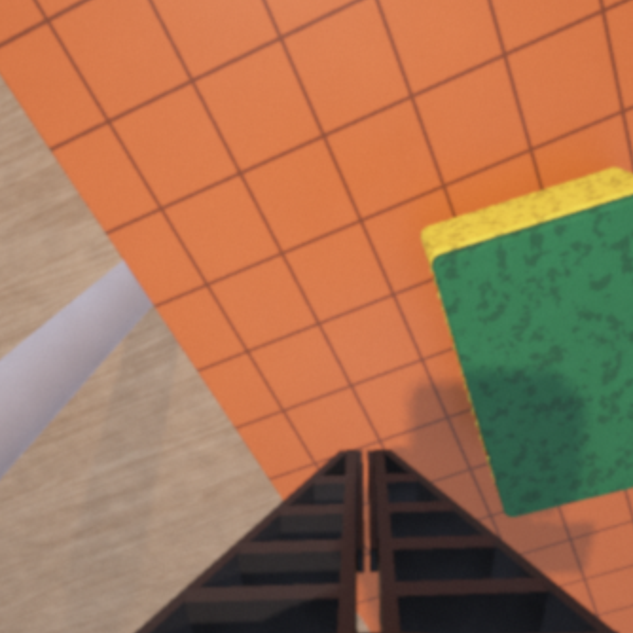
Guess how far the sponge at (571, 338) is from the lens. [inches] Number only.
6.1
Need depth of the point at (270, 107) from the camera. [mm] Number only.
168
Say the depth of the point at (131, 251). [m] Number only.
0.194
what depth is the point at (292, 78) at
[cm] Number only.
16.3
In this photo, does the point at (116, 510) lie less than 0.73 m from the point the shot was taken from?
nope
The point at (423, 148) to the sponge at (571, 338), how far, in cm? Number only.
7.9
